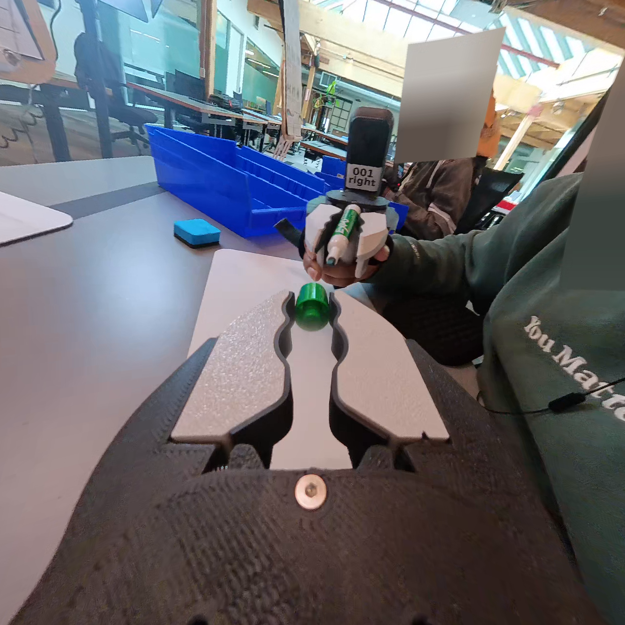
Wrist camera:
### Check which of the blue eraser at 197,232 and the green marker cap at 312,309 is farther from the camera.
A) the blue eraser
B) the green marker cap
A

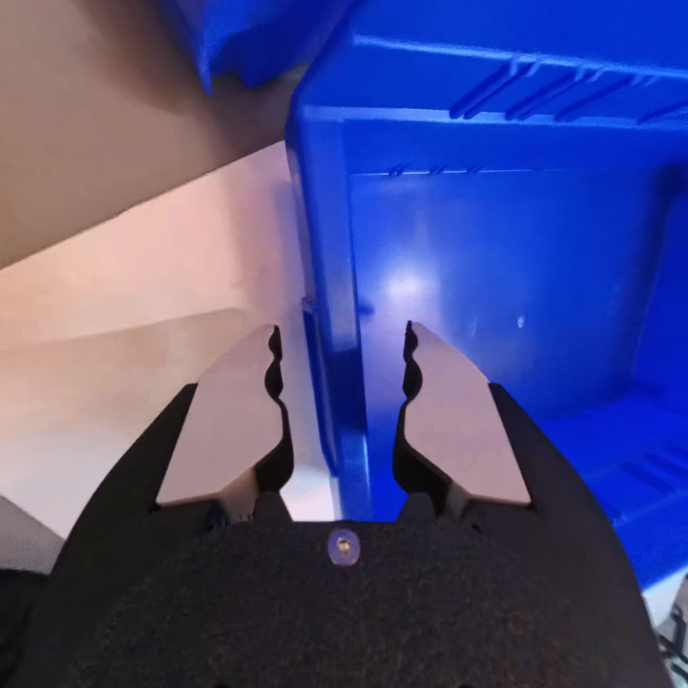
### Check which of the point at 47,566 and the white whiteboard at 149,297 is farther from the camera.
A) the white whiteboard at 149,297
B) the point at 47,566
B

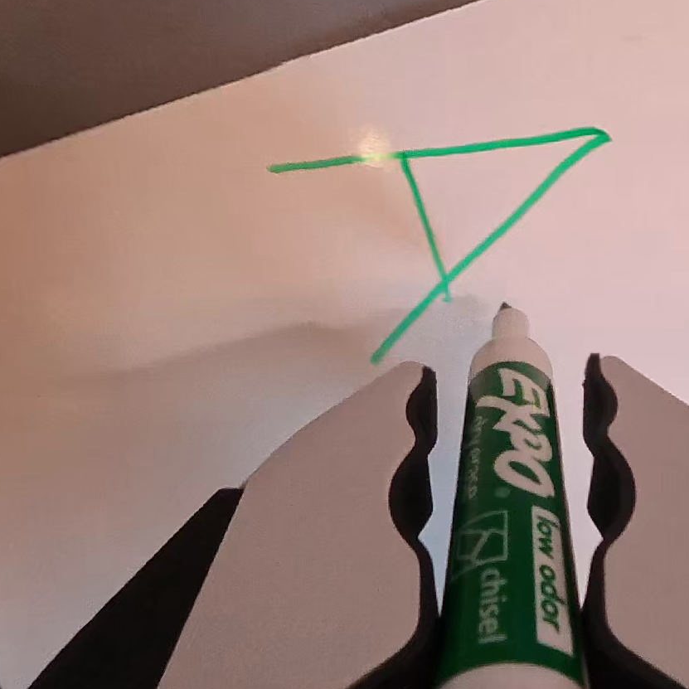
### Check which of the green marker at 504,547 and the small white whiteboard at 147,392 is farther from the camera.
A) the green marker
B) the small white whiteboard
B

